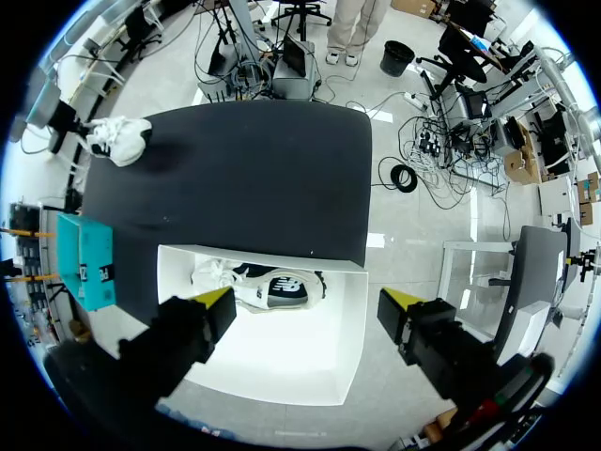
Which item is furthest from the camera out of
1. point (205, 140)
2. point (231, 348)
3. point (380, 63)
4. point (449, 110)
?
point (380, 63)

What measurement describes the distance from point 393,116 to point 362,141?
1.141 meters

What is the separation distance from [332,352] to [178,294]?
386 millimetres

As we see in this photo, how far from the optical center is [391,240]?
1.204 metres

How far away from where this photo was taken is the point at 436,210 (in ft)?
3.964

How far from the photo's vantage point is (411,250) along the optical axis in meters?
1.197

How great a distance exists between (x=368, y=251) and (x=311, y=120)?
3.127 ft

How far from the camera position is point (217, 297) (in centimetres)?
8.8

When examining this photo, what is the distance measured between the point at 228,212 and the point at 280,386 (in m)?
0.433

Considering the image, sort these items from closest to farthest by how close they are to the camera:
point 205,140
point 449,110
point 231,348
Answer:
1. point 231,348
2. point 205,140
3. point 449,110

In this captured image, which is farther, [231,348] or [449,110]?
[449,110]

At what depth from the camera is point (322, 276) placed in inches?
16.42

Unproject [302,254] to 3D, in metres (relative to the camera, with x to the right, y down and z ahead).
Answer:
(-0.004, 0.071, 0.429)

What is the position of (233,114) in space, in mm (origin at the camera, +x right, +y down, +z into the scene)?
(-193, -291, 456)

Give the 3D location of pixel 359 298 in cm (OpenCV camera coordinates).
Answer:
(9.5, 13.4, 31.8)

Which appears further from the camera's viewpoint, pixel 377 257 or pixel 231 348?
pixel 377 257

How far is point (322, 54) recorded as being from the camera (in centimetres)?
130.0

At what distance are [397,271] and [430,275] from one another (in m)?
0.294

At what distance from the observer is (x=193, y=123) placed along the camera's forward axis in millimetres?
457

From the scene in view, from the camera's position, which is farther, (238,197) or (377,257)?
(377,257)

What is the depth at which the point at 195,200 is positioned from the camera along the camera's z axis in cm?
44.1

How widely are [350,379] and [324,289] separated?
0.195 metres

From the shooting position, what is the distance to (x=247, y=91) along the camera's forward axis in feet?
3.638
